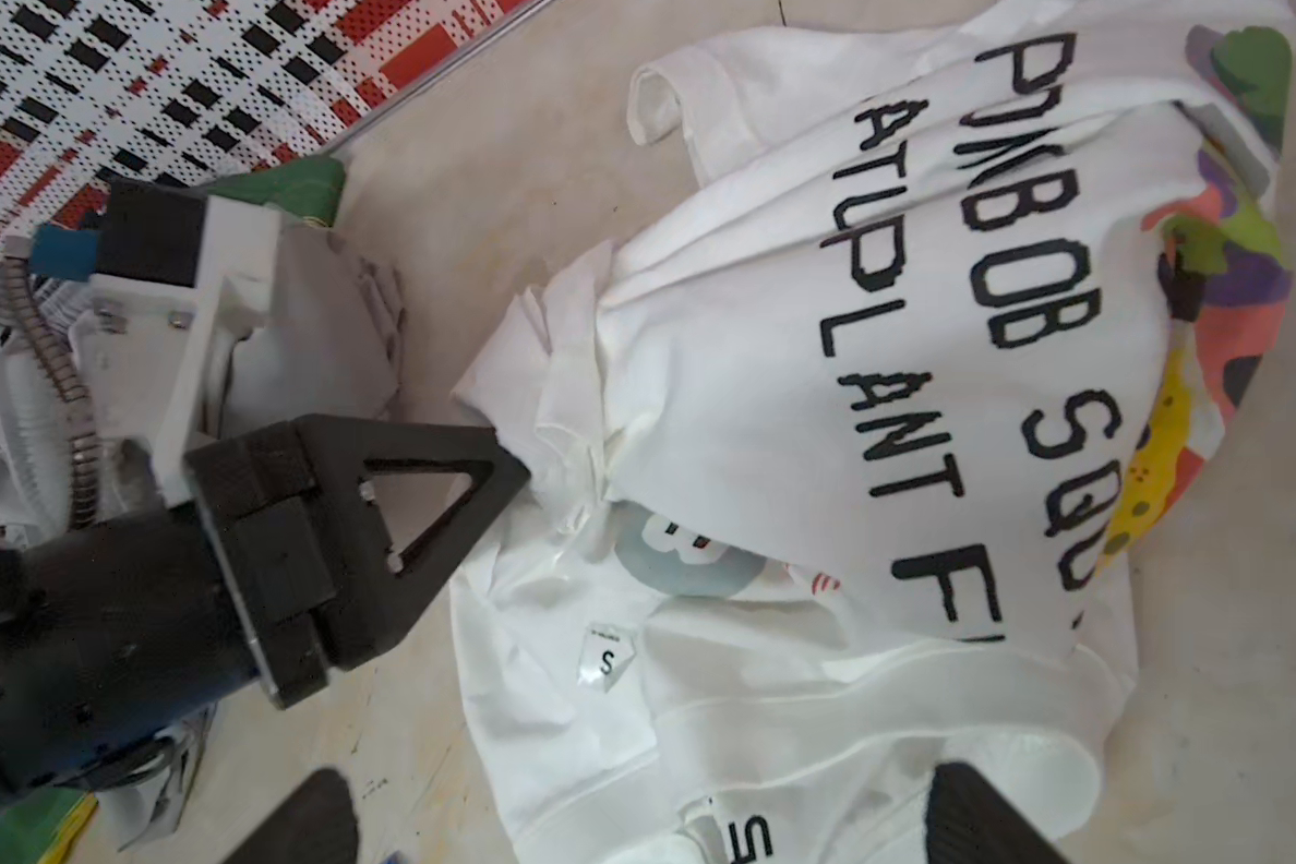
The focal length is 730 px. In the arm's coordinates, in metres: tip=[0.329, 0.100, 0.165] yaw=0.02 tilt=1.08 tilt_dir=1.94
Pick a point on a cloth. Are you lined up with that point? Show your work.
Cloth: at (856, 410)
Spot straight below the gripper: (930, 824)
Offset right in the image ≈ 0.021 m, after correcting for the viewing angle (in raw pixels, the point is left of the landing spot)
Offset up in the image ≈ 0.077 m
Image right, in the arm's axes = (cos(yaw), sin(yaw)) = (cos(0.02), sin(0.02)) = (1.000, 0.020)
Image up, in the arm's axes = (-sin(yaw), cos(yaw)) = (-0.020, 1.000)
Move = offset right × image right + offset up × image up = 0.021 × (1.000, 0.020) + 0.077 × (-0.020, 1.000) = (0.019, 0.077) m
Goal = tip + move = (0.329, 0.100) + (0.019, 0.077) = (0.348, 0.177) m
Length of the move = √(0.019² + 0.077²) = 0.079 m
Lined up (within 0.02 m)? 0.079 ≥ 0.02, so no
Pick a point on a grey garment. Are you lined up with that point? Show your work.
Grey garment: at (319, 361)
Spot straight below the gripper: (930, 824)
Offset right in the image ≈ -0.254 m
Offset up in the image ≈ 0.199 m
Image right, in the arm's axes = (cos(yaw), sin(yaw)) = (cos(0.02), sin(0.02)) = (1.000, 0.020)
Image up, in the arm's axes = (-sin(yaw), cos(yaw)) = (-0.020, 1.000)
Move = offset right × image right + offset up × image up = -0.254 × (1.000, 0.020) + 0.199 × (-0.020, 1.000) = (-0.258, 0.194) m
Goal = tip + move = (0.329, 0.100) + (-0.258, 0.194) = (0.071, 0.294) m
Length of the move = √((-0.258)² + 0.194²) = 0.323 m
Lined up (within 0.02 m)? 0.323 ≥ 0.02, so no
